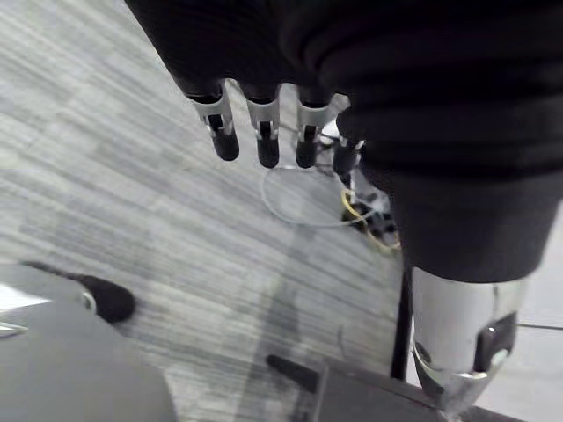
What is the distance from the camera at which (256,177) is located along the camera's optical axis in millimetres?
726

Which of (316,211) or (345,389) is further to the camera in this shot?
(316,211)

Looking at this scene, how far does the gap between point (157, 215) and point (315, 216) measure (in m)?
0.437

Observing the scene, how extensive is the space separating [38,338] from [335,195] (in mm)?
808

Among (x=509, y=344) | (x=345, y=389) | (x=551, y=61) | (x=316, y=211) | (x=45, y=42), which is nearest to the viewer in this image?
(x=551, y=61)

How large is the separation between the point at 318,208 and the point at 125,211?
0.509 meters

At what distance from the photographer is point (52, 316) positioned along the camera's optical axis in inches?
6.76

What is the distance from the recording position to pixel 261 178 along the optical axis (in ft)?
2.407

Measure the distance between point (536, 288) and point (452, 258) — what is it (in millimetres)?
796

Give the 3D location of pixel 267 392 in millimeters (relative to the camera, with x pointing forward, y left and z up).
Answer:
(631, 56, -412)

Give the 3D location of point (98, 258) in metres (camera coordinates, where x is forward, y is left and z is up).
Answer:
(0.496, 0.362, -0.075)

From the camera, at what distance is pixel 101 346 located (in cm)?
15.1

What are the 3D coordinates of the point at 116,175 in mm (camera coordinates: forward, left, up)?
(541, 356, 88)

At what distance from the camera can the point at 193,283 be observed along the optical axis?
1.921 ft

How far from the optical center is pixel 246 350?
2.046ft

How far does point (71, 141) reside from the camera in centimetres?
50.9

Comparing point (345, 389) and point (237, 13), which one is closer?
point (237, 13)

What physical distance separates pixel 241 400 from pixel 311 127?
0.649 meters

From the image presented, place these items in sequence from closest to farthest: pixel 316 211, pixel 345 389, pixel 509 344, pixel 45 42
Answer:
pixel 509 344 → pixel 345 389 → pixel 45 42 → pixel 316 211

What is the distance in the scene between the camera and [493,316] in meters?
0.074

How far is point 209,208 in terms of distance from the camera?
637 millimetres

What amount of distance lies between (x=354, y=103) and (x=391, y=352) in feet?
3.270
